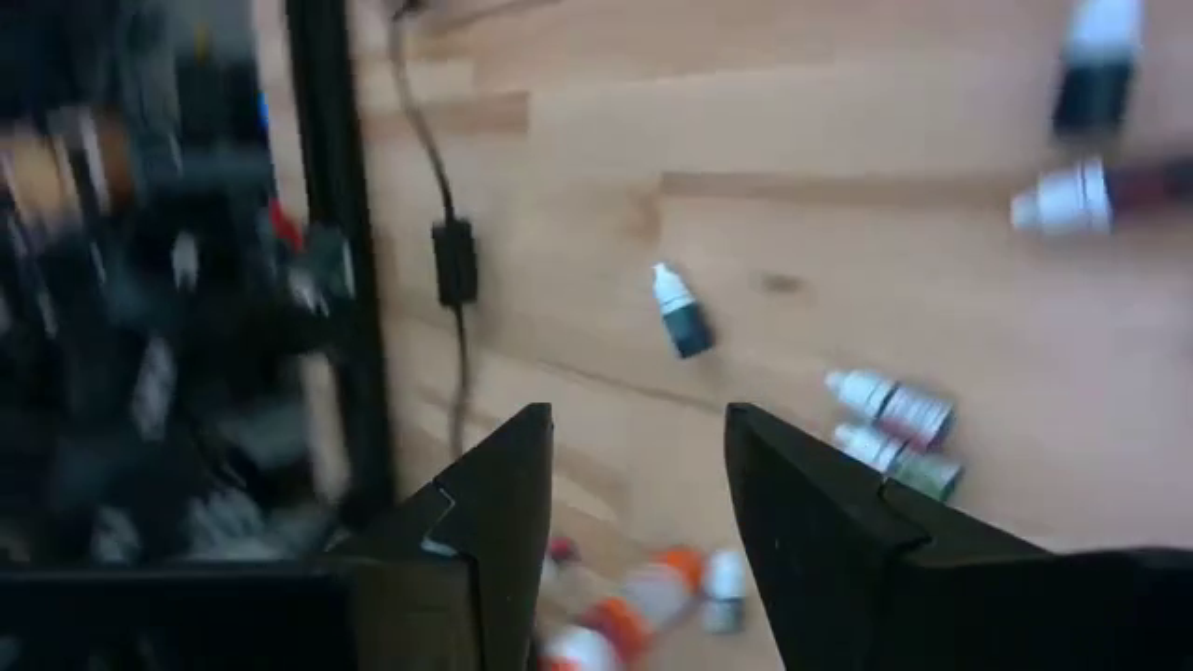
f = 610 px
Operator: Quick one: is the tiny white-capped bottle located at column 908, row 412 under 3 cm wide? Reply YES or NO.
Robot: YES
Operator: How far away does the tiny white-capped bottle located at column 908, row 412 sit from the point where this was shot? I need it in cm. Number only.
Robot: 23.5
